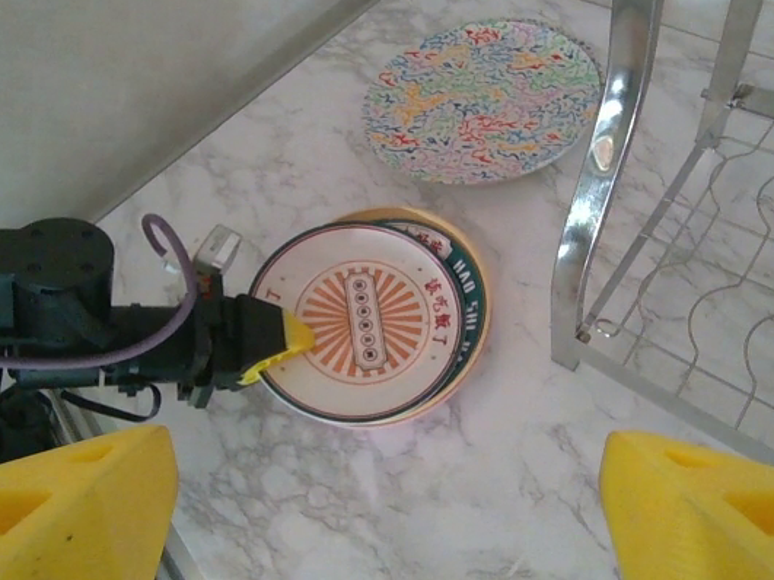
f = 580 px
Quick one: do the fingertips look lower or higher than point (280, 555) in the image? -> The fingertips are higher in the image.
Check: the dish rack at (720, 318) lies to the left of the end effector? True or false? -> False.
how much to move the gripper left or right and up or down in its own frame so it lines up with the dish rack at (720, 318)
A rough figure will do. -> It's 26 centimetres to the right and 17 centimetres down in the gripper's frame.
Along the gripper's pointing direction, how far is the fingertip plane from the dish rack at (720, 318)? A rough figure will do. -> About 31 centimetres along the axis.
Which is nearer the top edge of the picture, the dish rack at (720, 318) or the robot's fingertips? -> The dish rack at (720, 318) is closer to the top edge than the robot's fingertips.
